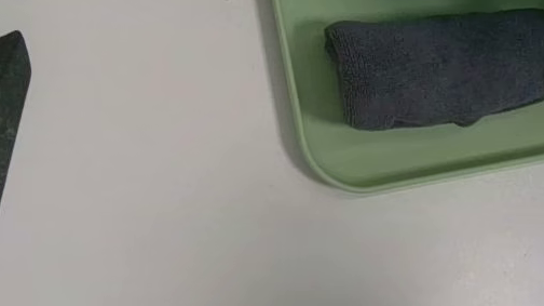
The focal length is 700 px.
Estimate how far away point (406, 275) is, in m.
0.374
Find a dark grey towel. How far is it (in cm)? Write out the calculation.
Pixel: (448, 68)
Opposite edges: (440, 17), (448, 123)
Size in the image = sqrt((448 - 440)**2 + (123 - 17)**2) = 106 px
Physical size ~ 5.5 cm
Depth = focal length * physical size / size in the image = 700 * 5.5 / 106 = 36.3 cm
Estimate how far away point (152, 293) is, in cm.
35.3
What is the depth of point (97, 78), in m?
0.370
